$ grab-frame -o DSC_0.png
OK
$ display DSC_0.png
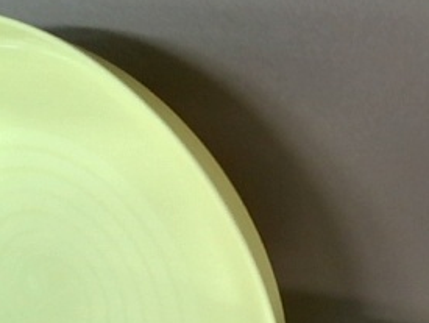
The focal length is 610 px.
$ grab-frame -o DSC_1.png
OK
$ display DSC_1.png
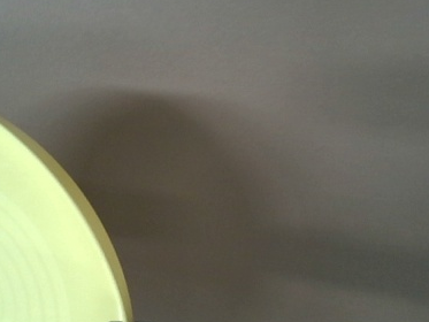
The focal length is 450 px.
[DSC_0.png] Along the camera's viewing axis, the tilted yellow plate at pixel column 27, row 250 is 21.1 cm out.
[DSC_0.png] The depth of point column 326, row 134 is 16.1 cm.
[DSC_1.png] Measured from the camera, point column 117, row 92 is 25.7 cm away.
